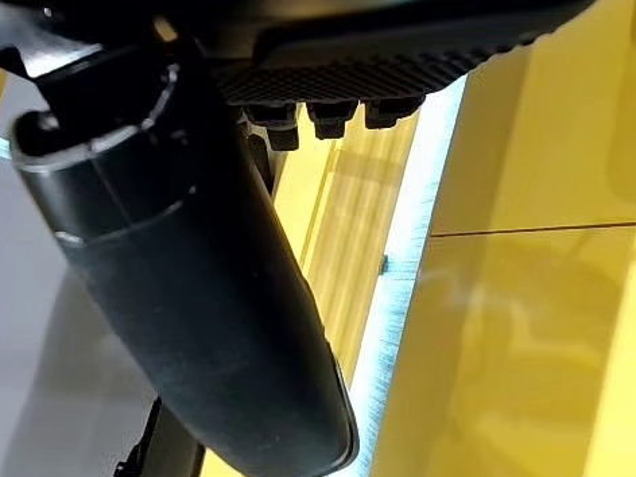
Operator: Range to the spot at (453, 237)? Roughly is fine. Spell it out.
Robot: seventy-one centimetres
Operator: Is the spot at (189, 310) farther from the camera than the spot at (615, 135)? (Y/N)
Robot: N
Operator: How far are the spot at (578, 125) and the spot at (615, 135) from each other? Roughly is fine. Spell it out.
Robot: six centimetres
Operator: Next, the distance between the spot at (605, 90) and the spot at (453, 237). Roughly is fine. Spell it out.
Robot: twenty-eight centimetres
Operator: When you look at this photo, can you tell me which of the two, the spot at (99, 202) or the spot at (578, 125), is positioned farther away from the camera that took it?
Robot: the spot at (578, 125)
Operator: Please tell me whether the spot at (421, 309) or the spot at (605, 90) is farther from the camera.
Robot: the spot at (421, 309)
